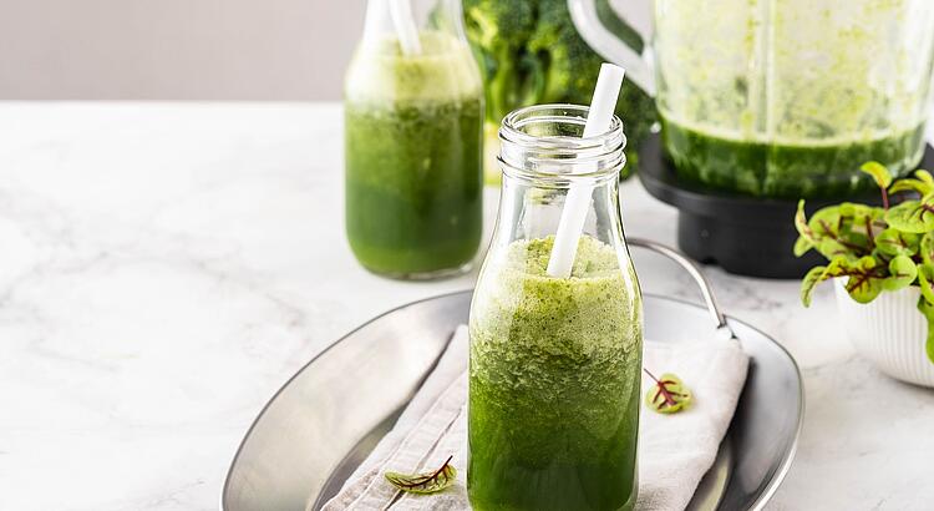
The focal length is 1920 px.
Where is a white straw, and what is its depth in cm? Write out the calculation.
Location: (583, 192)
Edges: (558, 277), (613, 65)
Size in pixels = √((613 − 558)² + (277 − 65)²) = 219 px
True size ≈ 8.2 cm
Depth = focal length × true size / size in pixels = 1920 × 8.2 / 219 = 71.9 cm
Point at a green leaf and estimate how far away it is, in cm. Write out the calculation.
Location: (425, 480)
Edges: (390, 482), (456, 475)
Size in pixels = √((456 − 390)² + (482 − 475)²) = 66 px
True size ≈ 2.7 cm
Depth = focal length × true size / size in pixels = 1920 × 2.7 / 66 = 78.5 cm
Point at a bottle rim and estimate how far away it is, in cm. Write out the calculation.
Location: (559, 146)
Edges: (500, 138), (624, 153)
Size in pixels = √((624 − 500)² + (153 − 138)²) = 125 px
True size ≈ 4.8 cm
Depth = focal length × true size / size in pixels = 1920 × 4.8 / 125 = 73.7 cm
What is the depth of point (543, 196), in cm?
74.0
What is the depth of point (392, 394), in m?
0.881
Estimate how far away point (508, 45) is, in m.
1.147
